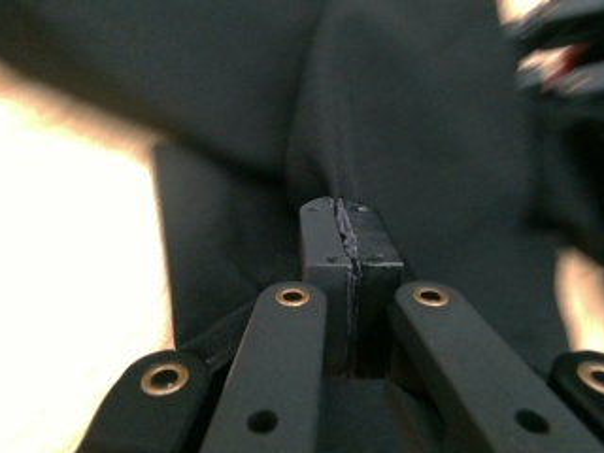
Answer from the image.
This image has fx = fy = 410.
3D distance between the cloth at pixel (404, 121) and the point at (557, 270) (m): 0.116
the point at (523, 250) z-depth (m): 0.205
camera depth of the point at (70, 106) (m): 0.135
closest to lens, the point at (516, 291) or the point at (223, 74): point at (223, 74)
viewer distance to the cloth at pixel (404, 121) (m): 0.172
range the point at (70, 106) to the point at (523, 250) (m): 0.207
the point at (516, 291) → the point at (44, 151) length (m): 0.206
